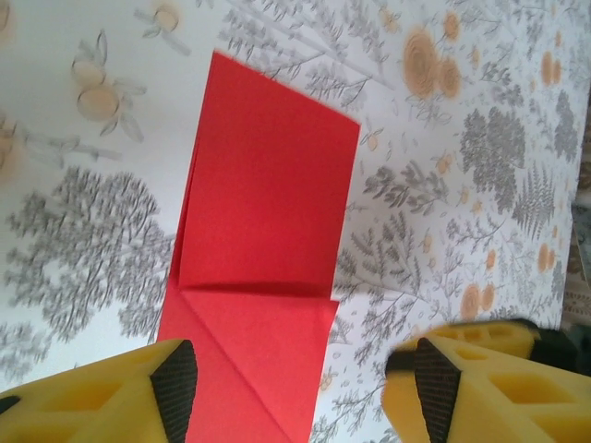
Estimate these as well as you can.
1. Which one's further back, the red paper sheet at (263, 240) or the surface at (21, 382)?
red paper sheet at (263, 240)
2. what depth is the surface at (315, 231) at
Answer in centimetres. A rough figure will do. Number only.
20
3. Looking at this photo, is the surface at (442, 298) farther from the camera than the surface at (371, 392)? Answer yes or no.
yes
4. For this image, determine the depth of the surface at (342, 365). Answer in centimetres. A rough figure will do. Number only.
22
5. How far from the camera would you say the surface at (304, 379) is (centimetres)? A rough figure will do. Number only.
19
